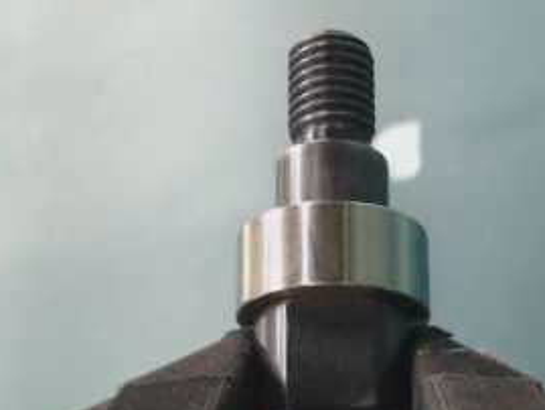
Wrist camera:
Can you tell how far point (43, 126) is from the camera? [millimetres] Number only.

309

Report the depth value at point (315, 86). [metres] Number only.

0.168

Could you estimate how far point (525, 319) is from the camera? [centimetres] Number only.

24.8

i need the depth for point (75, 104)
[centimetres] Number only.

31.1

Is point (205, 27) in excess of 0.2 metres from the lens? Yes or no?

yes

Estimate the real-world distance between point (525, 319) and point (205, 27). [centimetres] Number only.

11.4

